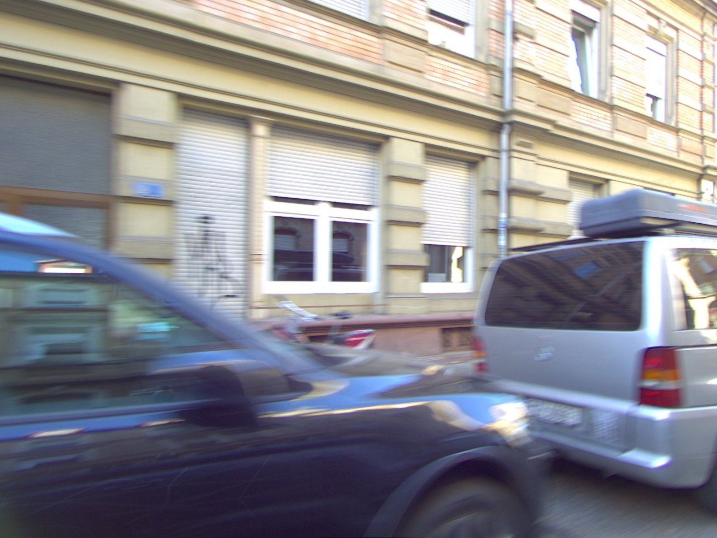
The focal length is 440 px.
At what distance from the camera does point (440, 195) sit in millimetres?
7731

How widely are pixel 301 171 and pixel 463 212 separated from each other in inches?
125

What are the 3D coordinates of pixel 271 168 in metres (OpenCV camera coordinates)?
(-1.21, -1.35, 6.22)

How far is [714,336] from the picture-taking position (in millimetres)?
2814

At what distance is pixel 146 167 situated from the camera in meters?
5.23

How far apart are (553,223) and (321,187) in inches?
188

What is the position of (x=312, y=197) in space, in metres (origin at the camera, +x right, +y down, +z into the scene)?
(-0.68, -1.03, 6.59)

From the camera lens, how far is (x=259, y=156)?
6.02 meters

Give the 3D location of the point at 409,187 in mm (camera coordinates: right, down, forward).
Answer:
(824, -1246, 7027)

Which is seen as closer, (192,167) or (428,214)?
(192,167)

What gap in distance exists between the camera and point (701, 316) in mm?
2900

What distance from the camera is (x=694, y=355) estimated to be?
2.67 m

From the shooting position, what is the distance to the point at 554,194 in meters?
8.59

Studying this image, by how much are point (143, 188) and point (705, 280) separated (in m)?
5.42

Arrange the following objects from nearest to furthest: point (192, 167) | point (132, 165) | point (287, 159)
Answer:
point (132, 165) → point (192, 167) → point (287, 159)

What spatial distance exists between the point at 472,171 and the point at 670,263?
5.44 m

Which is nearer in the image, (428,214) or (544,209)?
(428,214)

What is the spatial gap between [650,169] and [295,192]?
9004 mm

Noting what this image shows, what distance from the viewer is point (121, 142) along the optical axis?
514 cm

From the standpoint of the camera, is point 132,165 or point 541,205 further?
point 541,205

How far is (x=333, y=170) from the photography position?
21.9 ft

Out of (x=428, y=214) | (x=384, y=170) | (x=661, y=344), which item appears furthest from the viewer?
(x=428, y=214)

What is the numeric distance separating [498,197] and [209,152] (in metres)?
4.87
